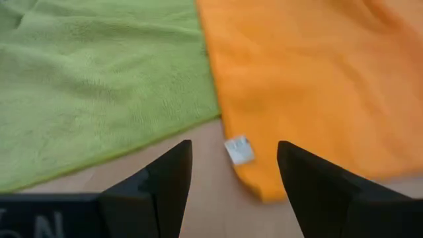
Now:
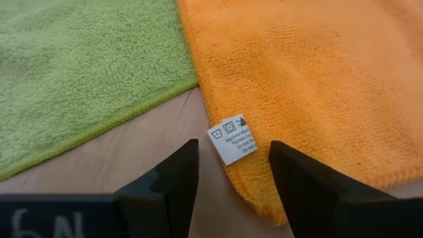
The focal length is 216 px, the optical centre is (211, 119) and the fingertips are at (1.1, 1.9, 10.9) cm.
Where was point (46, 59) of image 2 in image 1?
[127, 91]
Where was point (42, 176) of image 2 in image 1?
[121, 164]
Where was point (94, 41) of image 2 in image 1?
[156, 82]
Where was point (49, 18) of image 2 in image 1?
[128, 65]
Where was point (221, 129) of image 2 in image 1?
[233, 143]
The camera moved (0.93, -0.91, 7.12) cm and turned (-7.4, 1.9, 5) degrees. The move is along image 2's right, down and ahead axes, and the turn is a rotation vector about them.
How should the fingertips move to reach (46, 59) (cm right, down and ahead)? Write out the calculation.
In image 1: (127, 91)
Lens distortion: small
With the camera's turn undone = (127, 91) rotated by (7.4, -1.9, -5) degrees = (113, 70)
Parallax in x = 113 - 46 = 67 px
Pixels from centre = 113 - 211 = -98 px
Depth = (focal length * move right - pixels from centre * move ahead) / parallax = (216 * 0.93 - (-98) * 7.12) / 67 = (200.88 - (-697.76)) / 67 = 898.64 / 67 = 13.4 cm
Right of the camera: about -10.4 cm
Down from the camera: about -3.8 cm
From the fingertips = (right, down, depth) - fingertips = (-10.4, -3.8, 13.4) - (1.1, 1.9, 10.9) = (-11.5, -5.7, 2.5) cm
Would closing now pinch that exact spot? no
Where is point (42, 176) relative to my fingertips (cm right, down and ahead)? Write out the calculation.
In image 1: (121, 164)
Lens distortion: small
With the camera's turn undone = (121, 164) rotated by (7.4, -1.9, -5) degrees = (117, 144)
Parallax in x = 117 - 42 = 75 px
Pixels from centre = 117 - 211 = -94 px
Depth = (focal length * move right - pixels from centre * move ahead) / parallax = (216 * 0.93 - (-94) * 7.12) / 75 = (200.88 - (-669.28)) / 75 = 870.16 / 75 = 11.6 cm
Right of the camera = (x - centre x) * depth / focal length = (42 - 211) * 11.6 / 216 = -9.1 cm
Down from the camera = (y - centre y) * depth / focal length = (176 - 119) * 11.6 / 216 = 3.1 cm
From the fingertips = (right, down, depth) - fingertips = (-9.1, 3.1, 11.6) - (1.1, 1.9, 10.9) = (-10.2, 1.2, 0.7) cm
Would closing now pinch that exact spot? no
